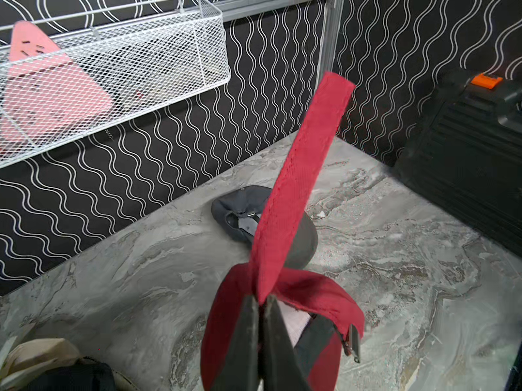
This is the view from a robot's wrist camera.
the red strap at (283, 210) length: 0.09 m.
